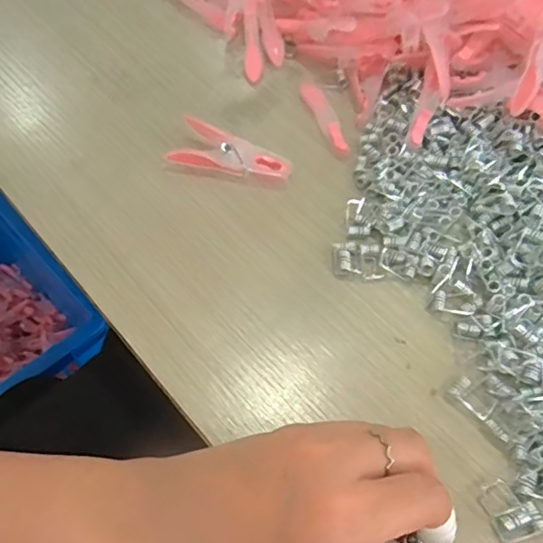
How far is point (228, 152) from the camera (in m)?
0.347
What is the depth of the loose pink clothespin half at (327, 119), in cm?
37.7
